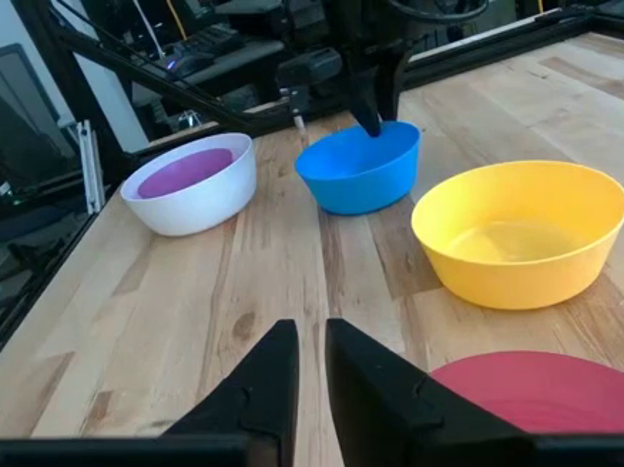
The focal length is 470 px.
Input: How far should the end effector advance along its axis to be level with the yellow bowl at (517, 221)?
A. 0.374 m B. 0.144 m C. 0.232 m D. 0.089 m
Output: C.
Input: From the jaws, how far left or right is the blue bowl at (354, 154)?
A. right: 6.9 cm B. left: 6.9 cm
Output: A.
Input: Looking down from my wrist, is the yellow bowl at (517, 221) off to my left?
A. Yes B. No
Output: B.
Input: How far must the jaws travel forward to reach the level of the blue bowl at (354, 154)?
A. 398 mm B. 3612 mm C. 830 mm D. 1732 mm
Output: A.
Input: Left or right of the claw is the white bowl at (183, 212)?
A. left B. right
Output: A.
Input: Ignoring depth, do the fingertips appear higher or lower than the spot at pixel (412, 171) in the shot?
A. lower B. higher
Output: A.
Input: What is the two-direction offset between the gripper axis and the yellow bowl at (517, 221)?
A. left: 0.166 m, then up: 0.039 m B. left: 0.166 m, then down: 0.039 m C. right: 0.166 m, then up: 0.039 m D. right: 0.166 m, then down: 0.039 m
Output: D.
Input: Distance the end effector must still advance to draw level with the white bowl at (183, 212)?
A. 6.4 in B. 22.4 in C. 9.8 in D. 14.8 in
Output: D.
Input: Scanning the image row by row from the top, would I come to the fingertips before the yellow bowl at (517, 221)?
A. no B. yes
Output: A.
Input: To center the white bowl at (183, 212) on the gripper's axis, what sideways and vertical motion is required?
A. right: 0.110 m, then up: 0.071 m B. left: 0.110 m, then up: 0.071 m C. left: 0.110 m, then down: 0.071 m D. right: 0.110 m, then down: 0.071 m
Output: C.
